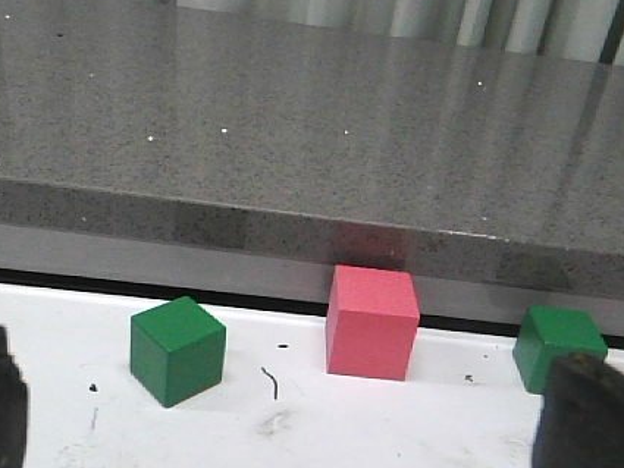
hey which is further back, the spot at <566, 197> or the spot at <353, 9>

spot at <353, 9>

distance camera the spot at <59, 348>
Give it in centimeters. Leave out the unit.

52.7

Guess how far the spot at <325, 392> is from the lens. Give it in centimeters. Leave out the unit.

52.6

